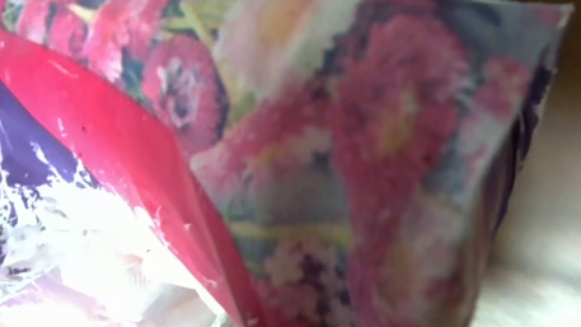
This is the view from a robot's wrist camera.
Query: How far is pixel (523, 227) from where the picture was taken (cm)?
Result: Estimated at 11.6 cm.
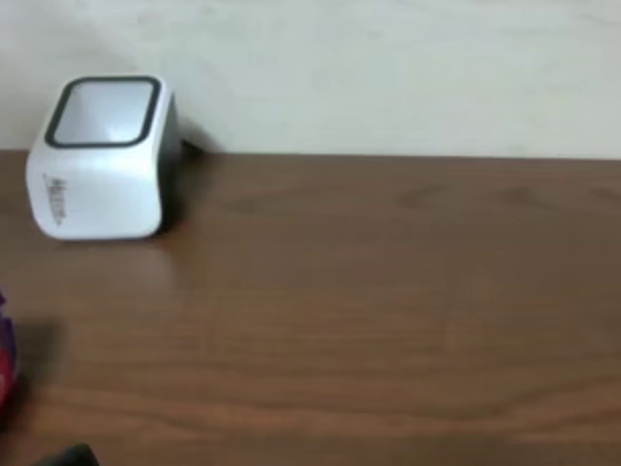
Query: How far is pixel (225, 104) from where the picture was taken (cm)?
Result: Estimated at 59.8 cm.
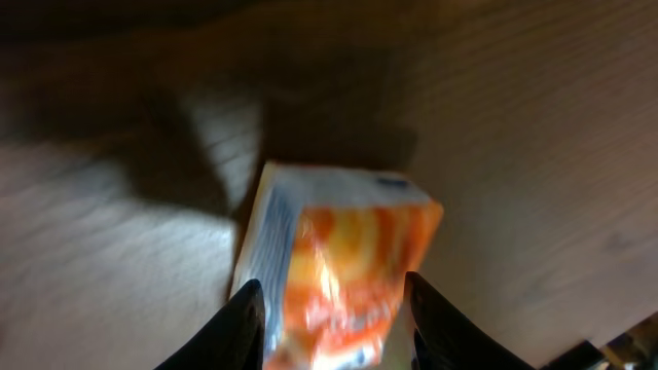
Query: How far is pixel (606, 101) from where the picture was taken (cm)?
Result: Estimated at 15.6 cm.
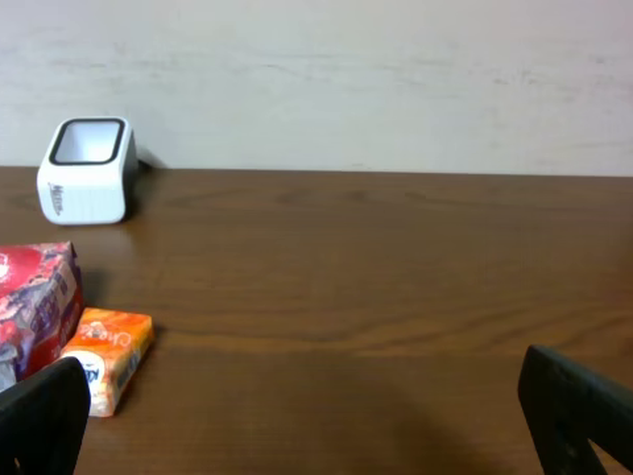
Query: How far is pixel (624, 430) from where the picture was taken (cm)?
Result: Estimated at 6.8 cm.
